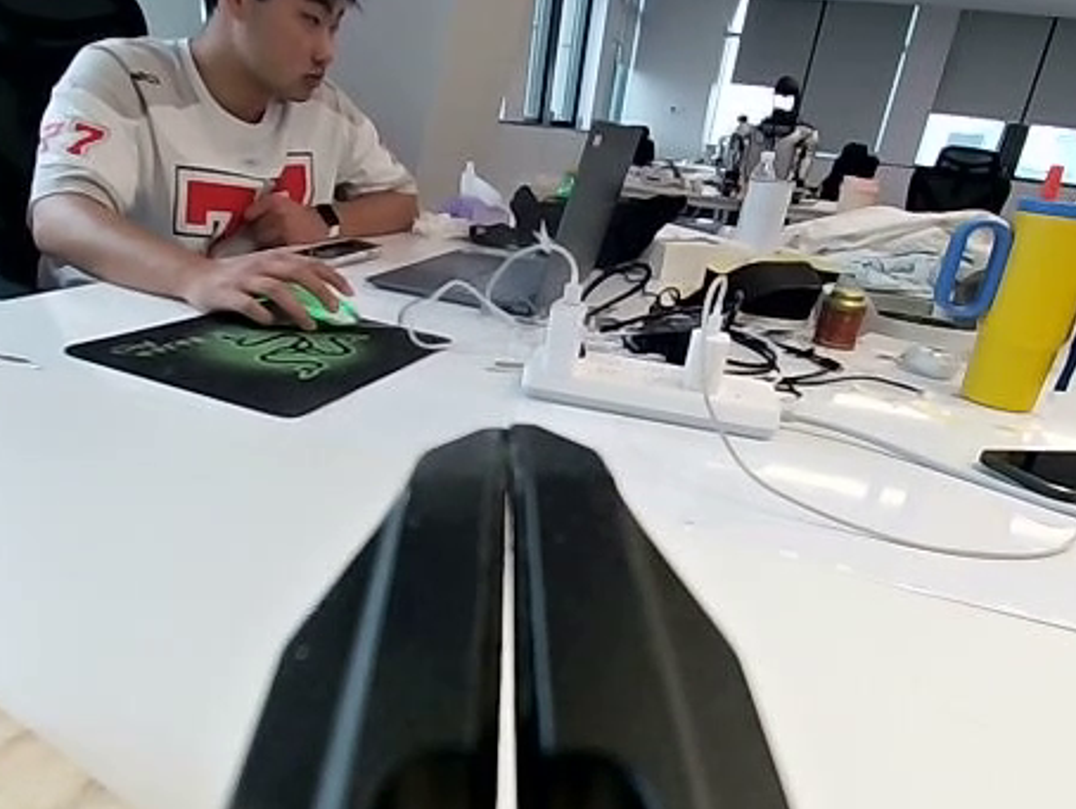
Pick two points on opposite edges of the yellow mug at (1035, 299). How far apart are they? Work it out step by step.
Real span ≈ 20.0 cm
Endpoints: (994, 408), (1072, 204)
Span in the image = √((1072 - 994)² + (408 - 204)²) = 218 px
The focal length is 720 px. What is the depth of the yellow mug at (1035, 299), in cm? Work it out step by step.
Distance = focal length · real span / span in the image = 720 · 20.0 / 218 = 66.1 cm
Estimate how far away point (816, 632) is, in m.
0.35
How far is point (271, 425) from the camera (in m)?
0.52
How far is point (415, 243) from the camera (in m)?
1.31
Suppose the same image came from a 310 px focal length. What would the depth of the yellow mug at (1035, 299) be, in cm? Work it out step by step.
Distance = focal length · real span / span in the image = 310 · 20.0 / 218 = 28.4 cm
